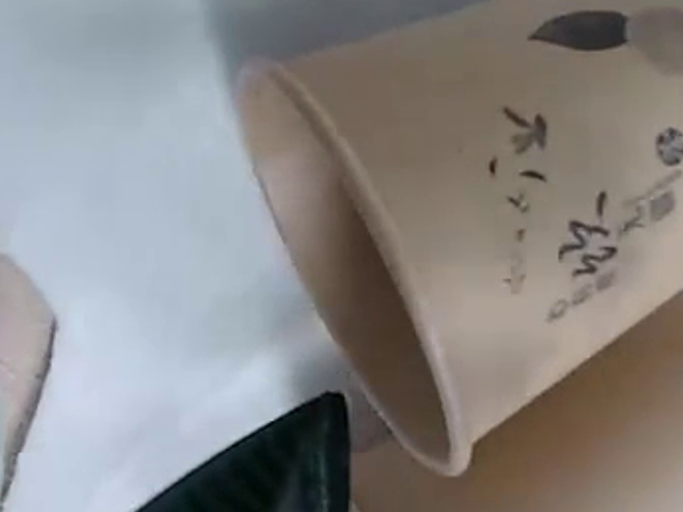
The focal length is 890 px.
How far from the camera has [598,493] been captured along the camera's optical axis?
0.159 meters

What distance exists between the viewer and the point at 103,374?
0.608 feet

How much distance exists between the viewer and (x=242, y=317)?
19.0 centimetres

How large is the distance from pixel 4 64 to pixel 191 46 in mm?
31

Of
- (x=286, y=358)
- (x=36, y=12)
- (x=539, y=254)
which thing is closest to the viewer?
(x=539, y=254)

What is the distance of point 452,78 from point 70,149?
7.8 cm

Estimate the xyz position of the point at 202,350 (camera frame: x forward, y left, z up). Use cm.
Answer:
(19.1, 2.9, -2.0)

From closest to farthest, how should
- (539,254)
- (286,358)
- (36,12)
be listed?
(539,254), (36,12), (286,358)

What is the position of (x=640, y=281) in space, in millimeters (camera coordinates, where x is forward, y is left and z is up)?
(129, -44, -4)

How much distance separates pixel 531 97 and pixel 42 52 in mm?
86

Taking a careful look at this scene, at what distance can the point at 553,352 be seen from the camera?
12.5 cm

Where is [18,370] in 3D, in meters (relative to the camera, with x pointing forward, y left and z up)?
(0.179, 0.064, -0.023)

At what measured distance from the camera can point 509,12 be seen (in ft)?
0.435

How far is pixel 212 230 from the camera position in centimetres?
17.9

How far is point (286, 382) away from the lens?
0.204m

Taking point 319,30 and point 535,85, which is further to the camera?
point 319,30

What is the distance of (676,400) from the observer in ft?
0.544

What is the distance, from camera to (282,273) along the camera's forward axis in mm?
188

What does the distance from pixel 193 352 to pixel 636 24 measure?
0.360 ft

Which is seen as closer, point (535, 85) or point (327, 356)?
point (535, 85)

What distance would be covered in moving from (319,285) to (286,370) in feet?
0.110

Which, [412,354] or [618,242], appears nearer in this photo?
[618,242]
